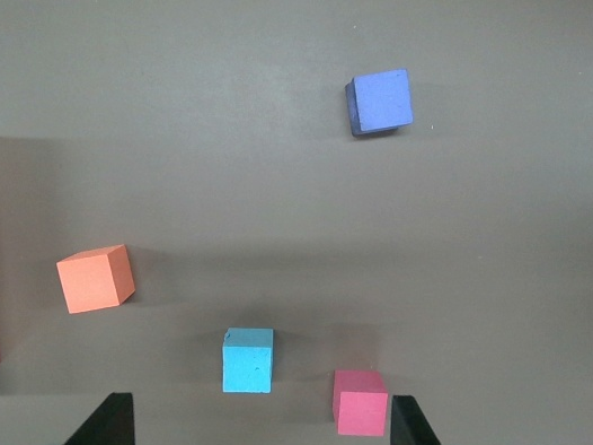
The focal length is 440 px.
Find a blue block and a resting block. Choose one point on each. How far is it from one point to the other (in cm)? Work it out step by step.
Blue block: at (247, 347), depth: about 51.2 cm
Resting block: at (360, 392), depth: about 53.1 cm
Difference across the image: about 14.8 cm
Depth difference = 53.1 - 51.2 = 1.9 cm
Total distance = sqrt(difference across the image^2 + depth difference^2) = sqrt(14.8^2 + 1.9^2) = 14.9 cm
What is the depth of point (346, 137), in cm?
53.5
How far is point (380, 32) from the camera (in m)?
0.514
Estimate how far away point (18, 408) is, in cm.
58.6
